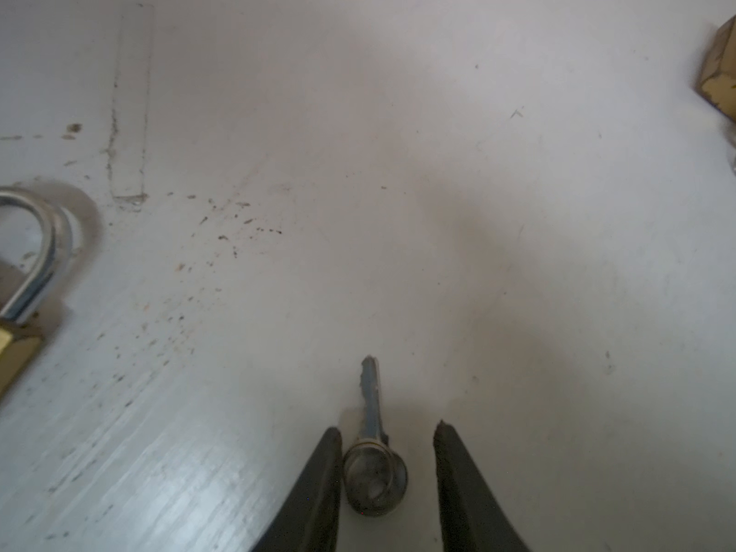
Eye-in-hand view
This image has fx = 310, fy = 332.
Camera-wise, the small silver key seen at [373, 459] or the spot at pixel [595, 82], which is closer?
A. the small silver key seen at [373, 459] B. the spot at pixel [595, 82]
A.

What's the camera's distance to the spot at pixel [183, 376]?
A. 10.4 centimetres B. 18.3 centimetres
A.

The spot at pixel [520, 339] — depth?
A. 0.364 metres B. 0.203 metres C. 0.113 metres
C.

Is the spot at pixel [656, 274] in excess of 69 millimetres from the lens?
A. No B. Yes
B.

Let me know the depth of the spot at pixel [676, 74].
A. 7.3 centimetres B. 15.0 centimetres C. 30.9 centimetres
B.

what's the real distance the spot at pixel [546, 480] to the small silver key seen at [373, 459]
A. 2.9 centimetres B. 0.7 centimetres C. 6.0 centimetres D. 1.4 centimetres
C.

